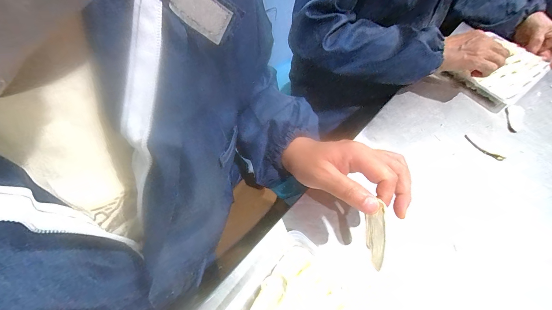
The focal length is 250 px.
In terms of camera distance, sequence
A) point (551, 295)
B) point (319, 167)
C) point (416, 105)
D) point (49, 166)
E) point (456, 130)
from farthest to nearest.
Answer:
point (416, 105) > point (456, 130) > point (551, 295) > point (319, 167) > point (49, 166)

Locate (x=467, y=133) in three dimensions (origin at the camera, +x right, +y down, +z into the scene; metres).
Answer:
(0.322, -0.035, 0.422)

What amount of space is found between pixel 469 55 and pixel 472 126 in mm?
126

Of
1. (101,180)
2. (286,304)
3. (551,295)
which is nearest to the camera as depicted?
(101,180)

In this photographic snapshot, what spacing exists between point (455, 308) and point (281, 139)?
0.354 m

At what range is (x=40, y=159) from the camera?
5.25 inches

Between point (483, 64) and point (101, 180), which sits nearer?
point (101, 180)

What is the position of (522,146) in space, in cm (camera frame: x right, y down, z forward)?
(42.8, -1.6, 43.5)

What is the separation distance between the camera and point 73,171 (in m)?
0.146

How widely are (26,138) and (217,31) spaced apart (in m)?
0.126

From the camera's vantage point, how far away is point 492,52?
0.427 meters

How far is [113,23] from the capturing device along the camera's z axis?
0.136 metres

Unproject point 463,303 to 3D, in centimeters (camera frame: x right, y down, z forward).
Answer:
(27.2, 21.6, 36.5)

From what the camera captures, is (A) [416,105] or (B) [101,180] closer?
(B) [101,180]

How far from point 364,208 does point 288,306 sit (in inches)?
4.54

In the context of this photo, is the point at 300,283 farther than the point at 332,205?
No

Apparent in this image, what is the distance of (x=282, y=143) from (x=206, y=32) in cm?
16.2

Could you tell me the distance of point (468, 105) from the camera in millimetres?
462

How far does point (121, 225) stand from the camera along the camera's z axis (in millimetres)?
174

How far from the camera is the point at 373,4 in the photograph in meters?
0.471

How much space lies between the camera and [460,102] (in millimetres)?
461

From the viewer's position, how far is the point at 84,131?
0.475ft

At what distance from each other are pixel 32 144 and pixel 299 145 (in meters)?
0.231
